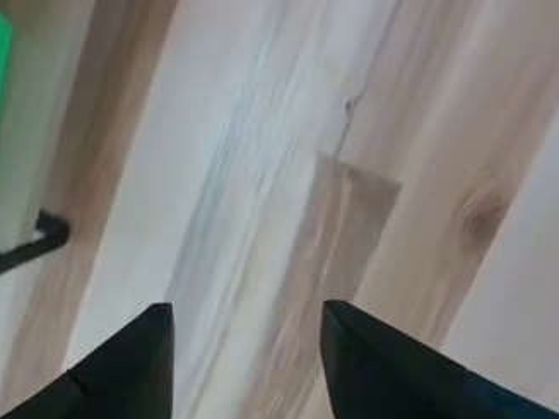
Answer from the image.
The picture puts pixel column 457, row 182 at a depth of 25.8cm.
In this image, pixel column 19, row 322 is behind pixel column 511, row 303 by roughly 4.6cm.
The z-distance from the camera to pixel column 33, row 411 is 6.0cm.
